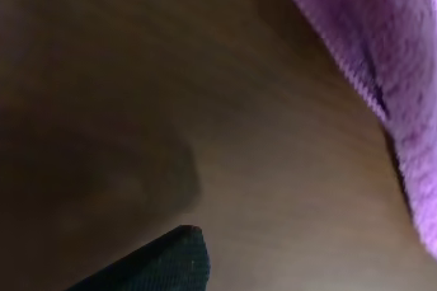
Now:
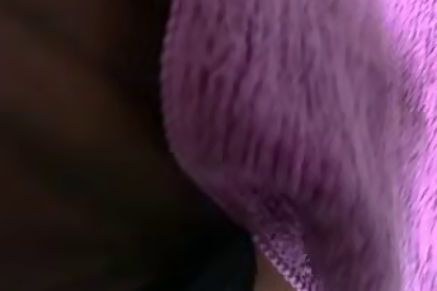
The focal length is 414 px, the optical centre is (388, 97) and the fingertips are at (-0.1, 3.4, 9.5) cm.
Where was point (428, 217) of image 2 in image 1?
out of view
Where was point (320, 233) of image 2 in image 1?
[371, 31]
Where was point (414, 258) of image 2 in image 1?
out of view
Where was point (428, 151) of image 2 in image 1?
out of view
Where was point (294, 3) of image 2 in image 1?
out of view
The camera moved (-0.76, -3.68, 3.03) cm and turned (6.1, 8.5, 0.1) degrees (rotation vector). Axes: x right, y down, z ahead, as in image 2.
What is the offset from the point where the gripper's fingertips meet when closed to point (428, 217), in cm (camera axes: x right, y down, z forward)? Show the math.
Match in image 1: out of view, so can't triangulate
Depth ≈ 13.9 cm
Right of the camera = (x - centre x) × depth / focal length = (428 - 388) × 13.9 / 414 = 1.3 cm
Down from the camera = (y - centre y) × depth / focal length = (217 - 97) × 13.9 / 414 = 4.0 cm
From the fingertips = (right, down, depth) - fingertips = (1.3, 4.0, 13.9) - (-0.1, 3.4, 9.5) = (1.4, 0.6, 4.4) cm
Between the fingers? no
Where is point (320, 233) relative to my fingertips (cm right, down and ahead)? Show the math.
Match in image 1: (371, 31)
Lens distortion: small
With the camera's turn undone = (371, 31) rotated by (-6.1, -8.5, -0.1) degrees = (309, 75)
Disparity in y = 75 - 233 = -158 px
Pixels from centre = 75 - 97 = -22 px
Depth = (focal length × move down - pixels from centre × move ahead) / disparity = (414 × (-3.68) - (-22) × 3.03) / (-158) = (-1523.52 - (-66.66)) / (-158) = -1456.86 / (-158) = 9.2 cm
Right of the camera = (x - centre x) × depth / focal length = (320 - 388) × 9.2 / 414 = -1.5 cm
Down from the camera = (y - centre y) × depth / focal length = (233 - 97) × 9.2 / 414 = 3.0 cm
From the fingertips = (right, down, depth) - fingertips = (-1.5, 3.0, 9.2) - (-0.1, 3.4, 9.5) = (-1.4, -0.4, -0.3) cm
Between the fingers? yes
